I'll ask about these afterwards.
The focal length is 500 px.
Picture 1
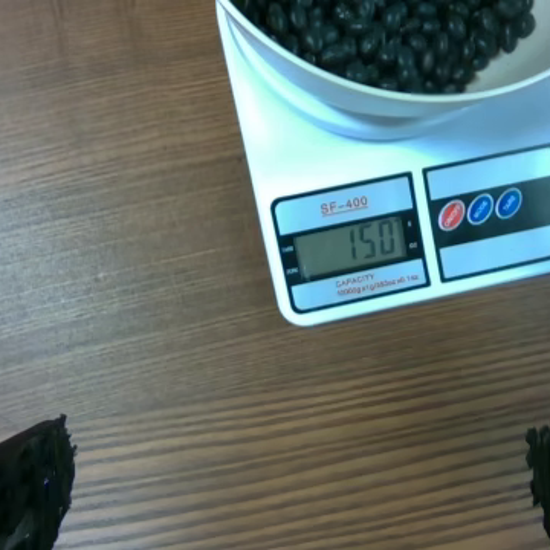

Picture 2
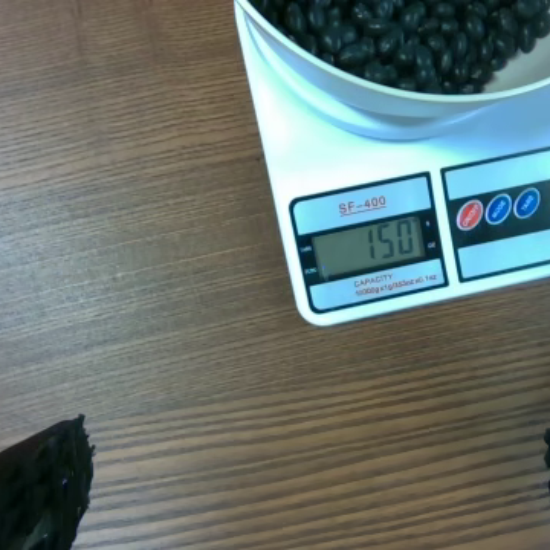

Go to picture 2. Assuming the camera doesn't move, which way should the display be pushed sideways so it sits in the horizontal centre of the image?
left
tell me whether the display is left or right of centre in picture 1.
right
